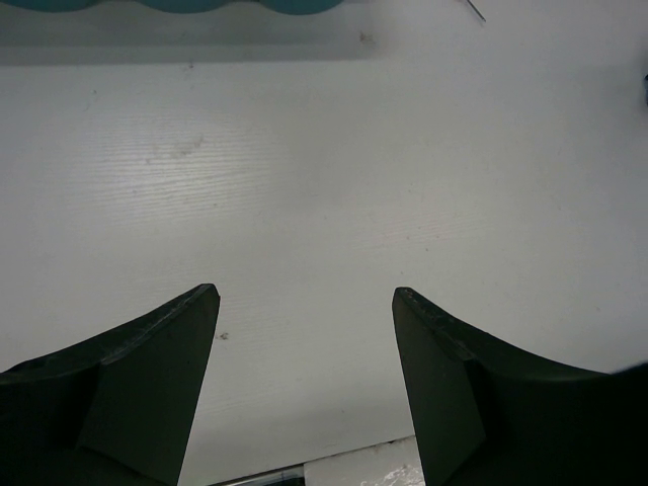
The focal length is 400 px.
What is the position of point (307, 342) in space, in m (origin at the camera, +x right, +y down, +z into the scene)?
(-0.013, 0.095, 0.401)

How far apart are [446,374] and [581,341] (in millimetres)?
473

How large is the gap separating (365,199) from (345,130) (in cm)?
7.8

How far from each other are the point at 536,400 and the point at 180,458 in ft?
0.330

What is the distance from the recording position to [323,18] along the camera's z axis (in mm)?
430

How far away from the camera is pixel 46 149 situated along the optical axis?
367mm

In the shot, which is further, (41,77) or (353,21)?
(353,21)

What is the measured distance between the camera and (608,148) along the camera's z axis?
0.491 metres

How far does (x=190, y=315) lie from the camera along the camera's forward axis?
0.120 m

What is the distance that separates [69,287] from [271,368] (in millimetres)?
204

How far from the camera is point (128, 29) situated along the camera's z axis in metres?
0.389

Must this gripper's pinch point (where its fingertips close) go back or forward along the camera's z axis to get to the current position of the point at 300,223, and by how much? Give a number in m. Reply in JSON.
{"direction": "forward", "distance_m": 0.259}

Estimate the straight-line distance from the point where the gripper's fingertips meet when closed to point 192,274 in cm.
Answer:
26.4

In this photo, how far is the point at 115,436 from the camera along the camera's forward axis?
7.7cm

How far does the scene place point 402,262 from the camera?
0.427m

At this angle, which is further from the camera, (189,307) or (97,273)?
(97,273)

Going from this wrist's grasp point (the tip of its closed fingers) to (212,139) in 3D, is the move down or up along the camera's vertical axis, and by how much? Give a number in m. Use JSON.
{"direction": "up", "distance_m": 0.128}

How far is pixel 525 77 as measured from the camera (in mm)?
475

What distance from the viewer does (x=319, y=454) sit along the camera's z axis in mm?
395

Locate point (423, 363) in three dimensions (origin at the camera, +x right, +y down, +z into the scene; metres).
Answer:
(0.029, 0.032, 0.110)

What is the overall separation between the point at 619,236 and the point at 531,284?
0.141 meters

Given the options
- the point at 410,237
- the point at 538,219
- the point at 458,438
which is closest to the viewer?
the point at 458,438

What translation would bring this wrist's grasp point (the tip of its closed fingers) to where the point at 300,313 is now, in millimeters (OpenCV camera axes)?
(-15, 48, 253)

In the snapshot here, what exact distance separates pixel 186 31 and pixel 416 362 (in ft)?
1.362

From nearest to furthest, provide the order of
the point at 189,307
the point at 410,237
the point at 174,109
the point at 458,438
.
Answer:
the point at 458,438, the point at 189,307, the point at 174,109, the point at 410,237

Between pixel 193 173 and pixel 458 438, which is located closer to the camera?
pixel 458 438

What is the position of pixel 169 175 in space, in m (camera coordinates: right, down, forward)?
(-0.148, -0.072, 0.387)
